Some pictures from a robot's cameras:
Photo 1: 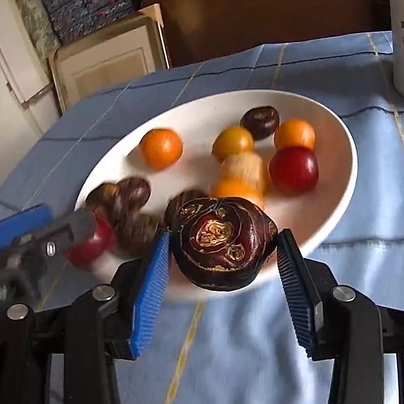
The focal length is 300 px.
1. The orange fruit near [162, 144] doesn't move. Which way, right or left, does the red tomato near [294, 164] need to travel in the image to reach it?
left
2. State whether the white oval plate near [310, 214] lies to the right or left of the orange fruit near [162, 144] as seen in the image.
right
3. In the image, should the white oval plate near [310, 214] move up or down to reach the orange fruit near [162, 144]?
up
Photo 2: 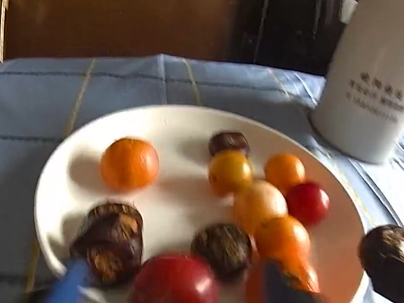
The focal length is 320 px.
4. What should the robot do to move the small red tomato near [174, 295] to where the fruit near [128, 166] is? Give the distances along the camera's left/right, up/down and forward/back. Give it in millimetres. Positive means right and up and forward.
-33, 72, 71
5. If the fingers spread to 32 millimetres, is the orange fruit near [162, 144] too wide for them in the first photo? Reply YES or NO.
YES
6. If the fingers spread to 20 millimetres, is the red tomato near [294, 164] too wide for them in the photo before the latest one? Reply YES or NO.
YES
